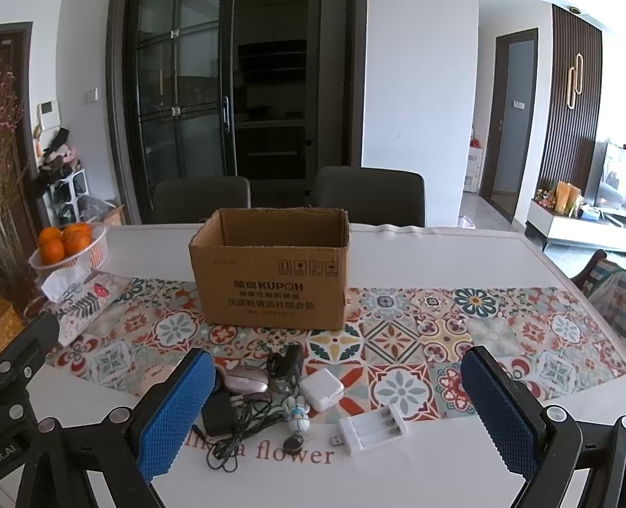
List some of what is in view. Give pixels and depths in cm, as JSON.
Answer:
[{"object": "white battery holder", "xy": [374, 429], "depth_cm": 31.1}, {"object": "patterned runner", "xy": [430, 353], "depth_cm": 41.8}, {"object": "white charger cube", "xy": [322, 389], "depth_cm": 34.3}, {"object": "open cardboard box", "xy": [273, 281], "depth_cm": 42.3}, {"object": "tissue pouch", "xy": [85, 303], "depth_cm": 45.5}, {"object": "silver mouse", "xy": [246, 378], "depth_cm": 35.8}]

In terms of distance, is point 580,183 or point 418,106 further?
point 580,183

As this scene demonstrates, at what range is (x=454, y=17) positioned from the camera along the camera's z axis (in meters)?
1.081

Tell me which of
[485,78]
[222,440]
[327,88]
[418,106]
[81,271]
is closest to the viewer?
[222,440]

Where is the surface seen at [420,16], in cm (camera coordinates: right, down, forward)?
(50.3, -120.6, 110.7)

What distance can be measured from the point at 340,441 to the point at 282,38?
268.4cm

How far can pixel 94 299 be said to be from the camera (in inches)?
18.80

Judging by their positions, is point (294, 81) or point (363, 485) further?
point (294, 81)

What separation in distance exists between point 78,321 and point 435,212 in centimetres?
170.5

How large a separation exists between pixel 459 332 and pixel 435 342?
0.053 m

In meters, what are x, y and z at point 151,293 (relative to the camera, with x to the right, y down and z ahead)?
(-0.337, 0.079, 0.564)

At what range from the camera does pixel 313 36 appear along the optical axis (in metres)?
1.406

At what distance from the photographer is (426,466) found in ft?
0.859

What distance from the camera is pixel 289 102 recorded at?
99.08 inches

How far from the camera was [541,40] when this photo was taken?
1.618 metres

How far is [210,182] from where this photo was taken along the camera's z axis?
0.888 m

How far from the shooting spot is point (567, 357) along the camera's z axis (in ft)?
1.186

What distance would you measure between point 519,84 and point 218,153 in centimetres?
336.6
